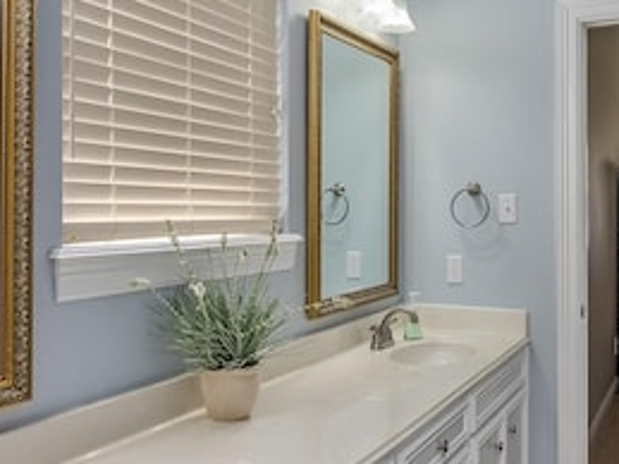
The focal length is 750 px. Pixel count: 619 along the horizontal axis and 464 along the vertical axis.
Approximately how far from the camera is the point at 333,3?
99.2 inches

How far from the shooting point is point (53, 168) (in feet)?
4.97

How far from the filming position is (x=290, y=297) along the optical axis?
7.49 ft

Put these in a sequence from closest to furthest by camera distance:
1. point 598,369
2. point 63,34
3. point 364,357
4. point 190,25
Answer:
1. point 63,34
2. point 190,25
3. point 364,357
4. point 598,369

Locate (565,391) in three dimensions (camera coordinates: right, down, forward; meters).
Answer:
(0.96, 0.59, 2.74)

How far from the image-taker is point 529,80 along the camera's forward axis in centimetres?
277

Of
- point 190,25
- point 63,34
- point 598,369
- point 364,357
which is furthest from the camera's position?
point 598,369

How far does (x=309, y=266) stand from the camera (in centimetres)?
236

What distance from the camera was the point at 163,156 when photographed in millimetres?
1827

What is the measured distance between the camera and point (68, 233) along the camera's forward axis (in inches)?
60.9

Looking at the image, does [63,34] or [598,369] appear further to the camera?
[598,369]

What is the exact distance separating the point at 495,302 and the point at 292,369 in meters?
0.99

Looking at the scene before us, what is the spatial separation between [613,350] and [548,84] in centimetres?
292

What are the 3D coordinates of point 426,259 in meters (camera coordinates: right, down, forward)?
(0.48, 0.11, 2.97)

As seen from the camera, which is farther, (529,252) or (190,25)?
(529,252)

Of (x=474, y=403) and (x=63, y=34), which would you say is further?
(x=474, y=403)

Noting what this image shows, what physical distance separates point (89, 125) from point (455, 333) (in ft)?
5.65

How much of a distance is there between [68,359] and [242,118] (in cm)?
86

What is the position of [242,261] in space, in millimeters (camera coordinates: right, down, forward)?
(-175, 80, 2048)

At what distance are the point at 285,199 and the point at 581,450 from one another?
1.51 m

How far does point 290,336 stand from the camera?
228 centimetres

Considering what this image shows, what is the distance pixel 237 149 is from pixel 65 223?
0.65 m

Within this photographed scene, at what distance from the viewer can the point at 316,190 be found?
2.38 m
